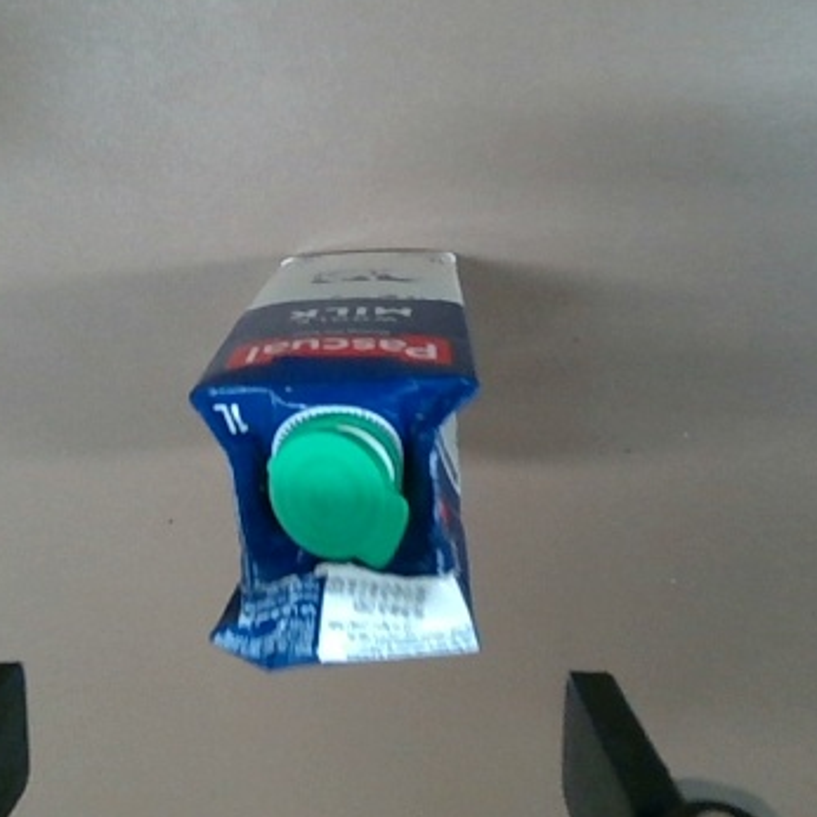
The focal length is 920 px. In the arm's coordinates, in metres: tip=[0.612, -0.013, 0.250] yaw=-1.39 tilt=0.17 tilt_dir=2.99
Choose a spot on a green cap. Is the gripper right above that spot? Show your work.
Green cap: pixel (338, 459)
Going straight down, the gripper lands at: (324, 578)
Offset right in the image ~ 0.004 m
Offset up in the image ~ 0.033 m
Image right, in the arm's axes = (cos(yaw), sin(yaw)) = (cos(-1.39), sin(-1.39)) = (0.180, -0.984)
Image up, in the arm's axes = (-sin(yaw), cos(yaw)) = (0.984, 0.180)
Move = offset right * image right + offset up * image up = 0.004 * (0.180, -0.984) + 0.033 * (0.984, 0.180) = (0.033, 0.002) m
Goal = tip + move = (0.612, -0.013) + (0.033, 0.002) = (0.645, -0.011) m
Distance to move = sqrt(0.033**2 + 0.002**2) = 0.033 m
Lined up (within 0.02 m)? 0.033 >= 0.02, so no
